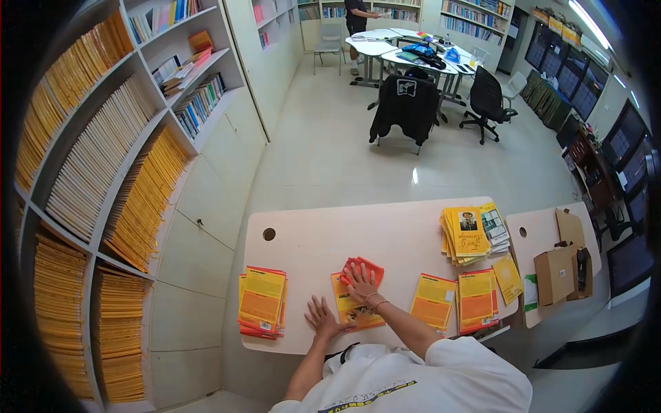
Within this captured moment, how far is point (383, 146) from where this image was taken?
7.030 ft

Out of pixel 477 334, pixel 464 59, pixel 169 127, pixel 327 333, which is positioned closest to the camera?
pixel 327 333

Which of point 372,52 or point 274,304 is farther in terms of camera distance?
point 372,52

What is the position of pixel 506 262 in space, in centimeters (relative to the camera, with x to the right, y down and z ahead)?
(81.1, 27.6, 74.1)

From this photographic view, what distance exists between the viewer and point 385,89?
1587 mm

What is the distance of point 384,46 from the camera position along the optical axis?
68.78 inches

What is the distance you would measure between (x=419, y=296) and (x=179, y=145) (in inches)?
60.15

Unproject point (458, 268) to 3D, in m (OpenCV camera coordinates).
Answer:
(0.508, 0.267, 0.750)

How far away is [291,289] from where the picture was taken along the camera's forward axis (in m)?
0.77

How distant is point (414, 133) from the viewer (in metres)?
1.87

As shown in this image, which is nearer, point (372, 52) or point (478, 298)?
point (478, 298)

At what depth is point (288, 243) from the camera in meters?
0.85

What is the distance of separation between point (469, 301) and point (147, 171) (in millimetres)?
1672

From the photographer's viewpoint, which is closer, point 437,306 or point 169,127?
point 437,306

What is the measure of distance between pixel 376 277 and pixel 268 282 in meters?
0.40

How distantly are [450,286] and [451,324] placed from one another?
0.515 feet

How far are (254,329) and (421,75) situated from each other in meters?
1.88

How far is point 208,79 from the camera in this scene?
122.3 cm

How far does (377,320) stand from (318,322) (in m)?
0.21

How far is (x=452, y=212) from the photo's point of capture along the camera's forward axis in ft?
2.62

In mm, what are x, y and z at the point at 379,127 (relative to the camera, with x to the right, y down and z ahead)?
(407, -751, 1910)

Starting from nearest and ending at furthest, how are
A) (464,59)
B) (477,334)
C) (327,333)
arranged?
(327,333)
(477,334)
(464,59)

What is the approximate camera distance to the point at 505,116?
1760 mm
